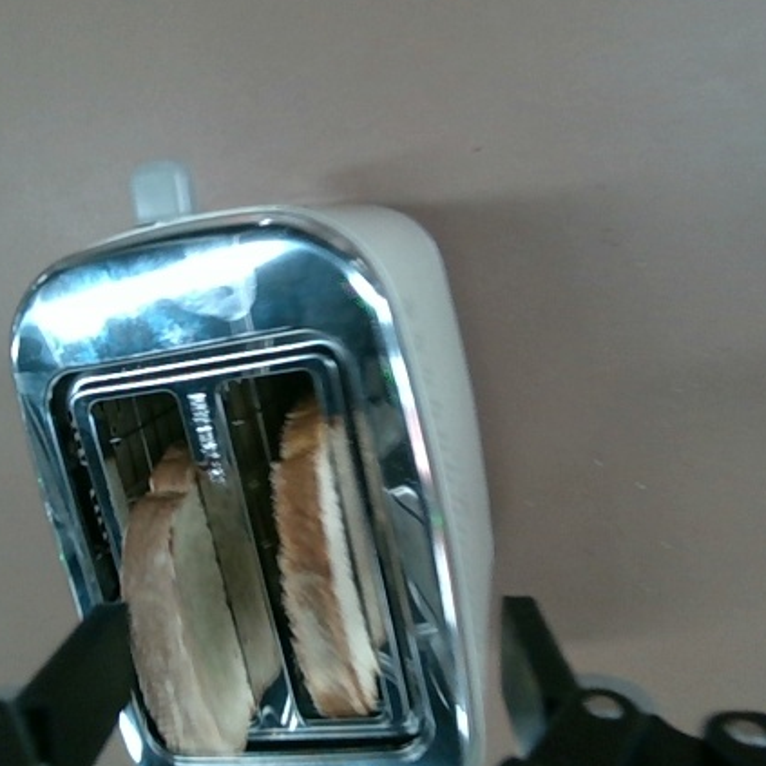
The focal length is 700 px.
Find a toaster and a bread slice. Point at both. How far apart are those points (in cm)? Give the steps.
Toaster: at (181, 335), depth ≈ 23.9 cm
Bread slice: at (314, 486), depth ≈ 22.8 cm
Gap across the image ≈ 6.7 cm
Depth gap = 23.9 - 22.8 = 1.1 cm
Straight-line distance = √(gap across the image² + depth gap²) = √(6.7² + 1.1²) = 6.8 cm
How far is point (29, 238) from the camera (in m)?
0.449
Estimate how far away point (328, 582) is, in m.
0.228
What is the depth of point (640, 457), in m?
0.405
